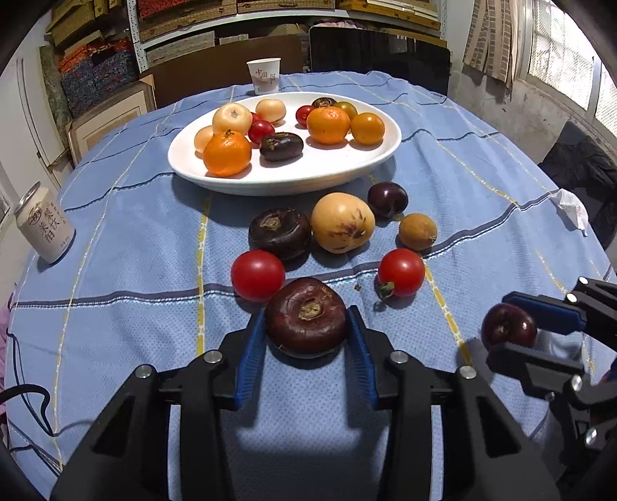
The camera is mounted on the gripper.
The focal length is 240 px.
(1) If the dark purple fruit at (388, 199) tows the paper cup behind it, which way is the pair heading in the image, left or right?
Solution: Right
(2) Which side of the paper cup, left or right, should a spoon go if it must sit between the paper cup and the dark purple fruit at (388, 199) in the picture?
Solution: Right
